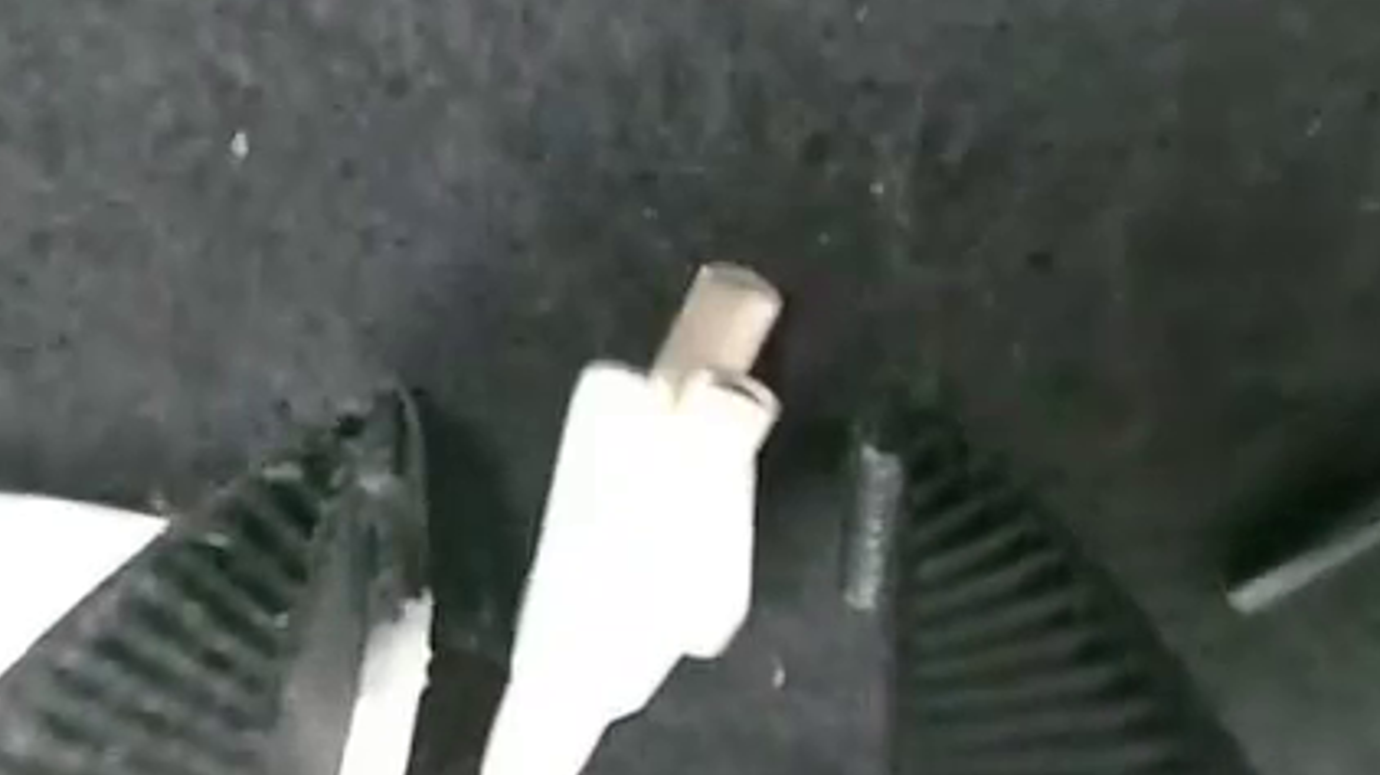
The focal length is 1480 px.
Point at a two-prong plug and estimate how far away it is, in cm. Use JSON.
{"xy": [632, 577], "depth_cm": 11.0}
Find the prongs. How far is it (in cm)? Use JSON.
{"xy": [714, 331], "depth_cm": 11.1}
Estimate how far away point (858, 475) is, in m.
0.113
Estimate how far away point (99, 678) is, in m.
0.095
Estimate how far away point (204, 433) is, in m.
0.120
